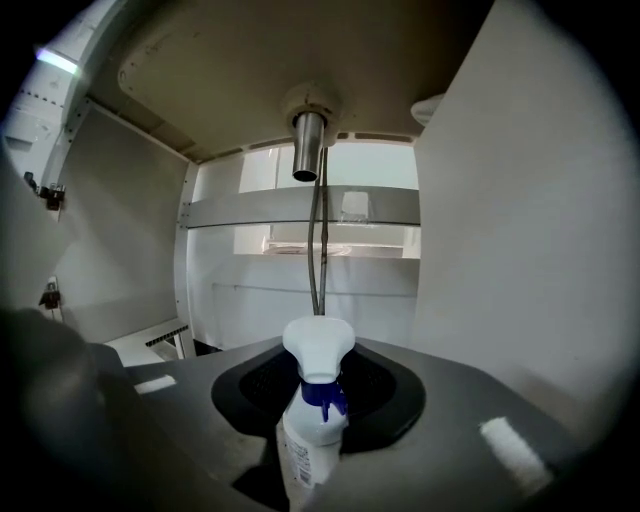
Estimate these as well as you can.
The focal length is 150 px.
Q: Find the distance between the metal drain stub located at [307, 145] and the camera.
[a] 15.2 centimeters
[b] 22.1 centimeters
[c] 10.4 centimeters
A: [a]
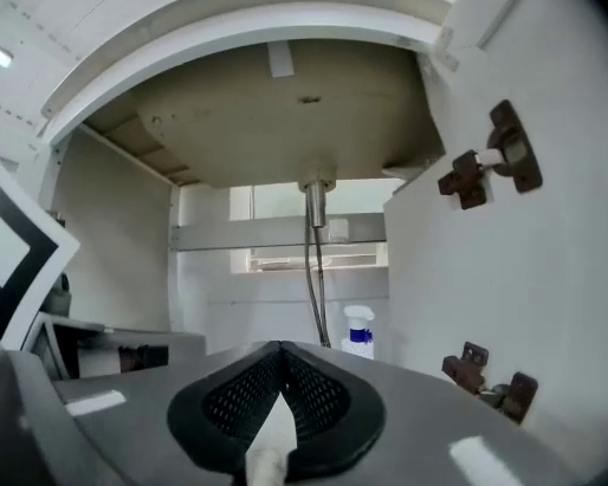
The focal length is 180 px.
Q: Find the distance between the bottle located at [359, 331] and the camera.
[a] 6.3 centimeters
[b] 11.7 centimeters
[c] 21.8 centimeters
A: [c]
